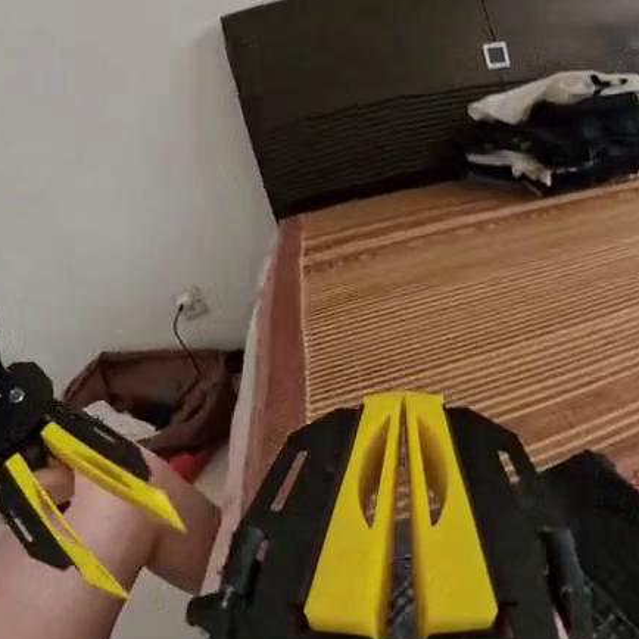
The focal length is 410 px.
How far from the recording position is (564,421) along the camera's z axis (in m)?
0.42

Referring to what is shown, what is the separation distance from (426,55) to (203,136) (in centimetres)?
89.8

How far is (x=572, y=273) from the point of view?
2.217ft

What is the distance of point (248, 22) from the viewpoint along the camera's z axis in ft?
4.36

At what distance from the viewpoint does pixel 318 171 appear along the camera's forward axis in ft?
4.92

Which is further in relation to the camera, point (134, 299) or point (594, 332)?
point (134, 299)

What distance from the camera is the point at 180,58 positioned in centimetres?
142.8

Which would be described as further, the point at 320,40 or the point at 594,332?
the point at 320,40

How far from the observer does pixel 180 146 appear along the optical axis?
157.7cm

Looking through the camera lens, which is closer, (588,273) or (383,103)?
(588,273)

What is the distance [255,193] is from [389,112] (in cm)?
60.7

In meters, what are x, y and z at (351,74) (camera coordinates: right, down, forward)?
(0.081, -0.896, 1.385)

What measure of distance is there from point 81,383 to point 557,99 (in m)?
2.24

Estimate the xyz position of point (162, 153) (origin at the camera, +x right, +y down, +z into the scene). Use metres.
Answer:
(-0.652, -0.662, 1.587)

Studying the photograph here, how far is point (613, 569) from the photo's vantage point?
9.49 inches

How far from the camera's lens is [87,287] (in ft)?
5.95

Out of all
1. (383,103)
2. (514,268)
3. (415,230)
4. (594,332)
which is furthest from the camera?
(383,103)

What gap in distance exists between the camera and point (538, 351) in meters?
0.54

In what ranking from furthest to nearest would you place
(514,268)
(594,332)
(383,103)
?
(383,103)
(514,268)
(594,332)

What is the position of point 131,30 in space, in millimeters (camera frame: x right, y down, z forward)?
(-793, -1127, 1368)

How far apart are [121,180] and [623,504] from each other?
1.90m

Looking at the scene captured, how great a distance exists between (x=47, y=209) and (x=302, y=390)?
5.555 feet

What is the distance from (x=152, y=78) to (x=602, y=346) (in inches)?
69.03
